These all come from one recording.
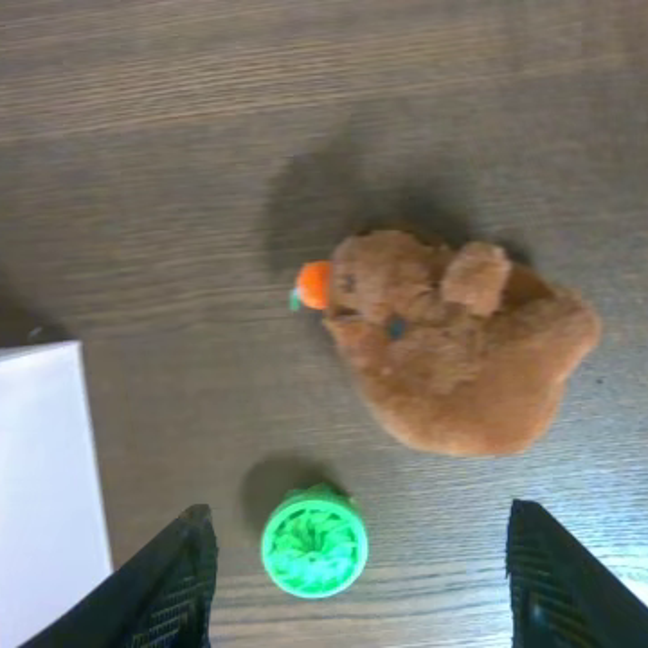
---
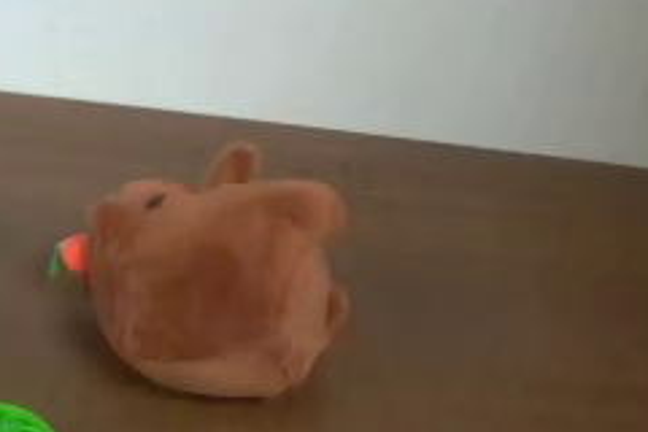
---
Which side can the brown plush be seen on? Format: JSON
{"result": "left"}
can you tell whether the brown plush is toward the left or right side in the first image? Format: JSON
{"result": "right"}
